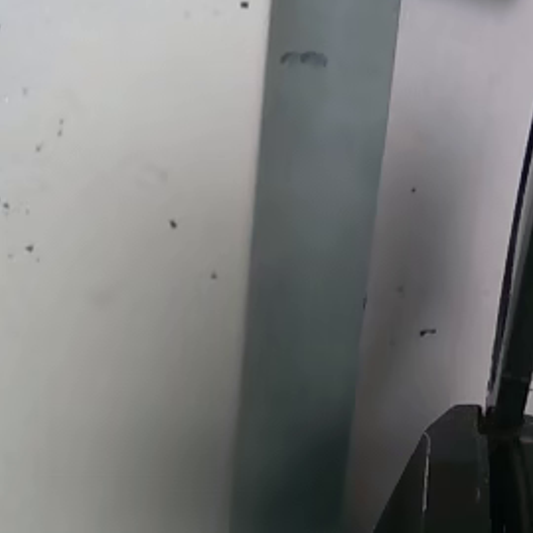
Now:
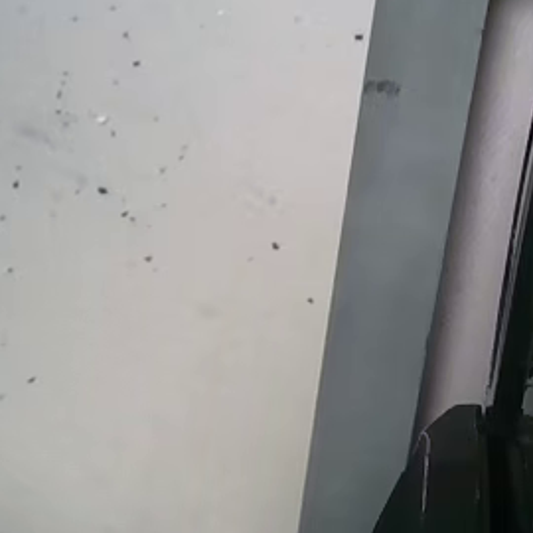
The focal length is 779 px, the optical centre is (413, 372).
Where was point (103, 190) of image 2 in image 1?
out of view
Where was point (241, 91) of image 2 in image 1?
[123, 60]
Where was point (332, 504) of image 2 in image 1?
[285, 474]
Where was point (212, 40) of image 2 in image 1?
[85, 3]
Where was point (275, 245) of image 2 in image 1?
[172, 223]
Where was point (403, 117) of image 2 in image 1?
[331, 90]
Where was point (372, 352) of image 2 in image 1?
[314, 321]
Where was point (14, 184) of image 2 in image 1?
out of view
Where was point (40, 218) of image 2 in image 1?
out of view
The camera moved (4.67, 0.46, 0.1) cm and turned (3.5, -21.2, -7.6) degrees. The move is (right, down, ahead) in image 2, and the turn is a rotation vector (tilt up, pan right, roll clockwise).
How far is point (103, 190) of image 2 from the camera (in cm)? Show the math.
In image 1: out of view, so can't triangulate
Depth by eye ≈ 17.0 cm
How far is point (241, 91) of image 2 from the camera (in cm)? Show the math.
In image 1: (123, 60)
Lens distortion: small
With the camera's turn undone = (123, 60) rotated by (-3.5, 21.2, 7.6) degrees = (462, 115)
Shift in x = 462 - 241 = 221 px
Pixels from centre = 462 - 413 = 49 px
Depth = (focal length * move right - pixels from centre * move ahead) / shift = (779 * 4.67 - 49 * 0.1) / 221 = (3637.93 - 4.9) / 221 = 3633.03 / 221 = 16.4 cm
